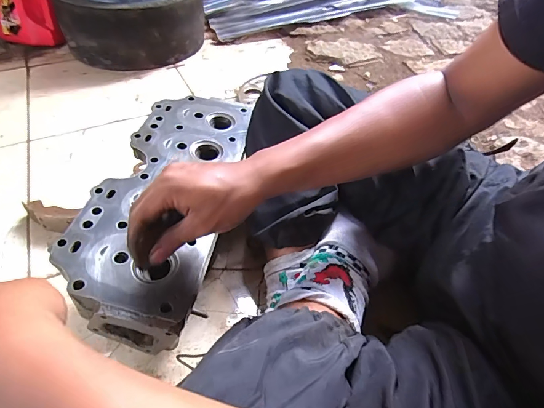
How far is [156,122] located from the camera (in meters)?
0.573

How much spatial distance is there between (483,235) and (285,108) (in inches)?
11.30

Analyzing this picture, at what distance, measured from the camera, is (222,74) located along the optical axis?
1046mm

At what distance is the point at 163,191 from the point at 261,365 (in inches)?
6.60

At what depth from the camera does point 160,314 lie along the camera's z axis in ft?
1.192

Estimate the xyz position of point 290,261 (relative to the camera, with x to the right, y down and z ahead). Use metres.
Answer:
(0.023, 0.075, 0.467)

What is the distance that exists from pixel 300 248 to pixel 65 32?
965 millimetres

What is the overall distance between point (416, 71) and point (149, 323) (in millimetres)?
1099

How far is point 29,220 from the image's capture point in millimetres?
589

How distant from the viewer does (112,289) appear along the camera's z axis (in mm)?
371

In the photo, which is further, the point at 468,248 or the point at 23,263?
the point at 23,263

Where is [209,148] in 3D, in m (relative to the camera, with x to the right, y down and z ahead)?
(-0.100, -0.088, 0.557)

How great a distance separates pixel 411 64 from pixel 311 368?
1.107 metres

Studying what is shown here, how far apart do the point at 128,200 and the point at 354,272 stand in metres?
0.299

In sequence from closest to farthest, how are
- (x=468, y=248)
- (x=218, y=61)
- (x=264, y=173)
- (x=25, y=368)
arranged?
(x=25, y=368) < (x=264, y=173) < (x=468, y=248) < (x=218, y=61)

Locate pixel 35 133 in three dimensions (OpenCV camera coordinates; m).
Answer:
(-0.536, -0.158, 0.768)

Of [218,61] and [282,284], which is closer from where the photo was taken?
[282,284]

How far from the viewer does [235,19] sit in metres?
1.289

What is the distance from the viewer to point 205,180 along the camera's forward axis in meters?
0.326

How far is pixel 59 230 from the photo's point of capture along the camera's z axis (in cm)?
56.6

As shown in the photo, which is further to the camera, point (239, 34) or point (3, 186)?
point (239, 34)

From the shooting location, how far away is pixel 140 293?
37.4cm

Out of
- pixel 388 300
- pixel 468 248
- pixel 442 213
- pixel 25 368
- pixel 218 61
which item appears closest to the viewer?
pixel 25 368
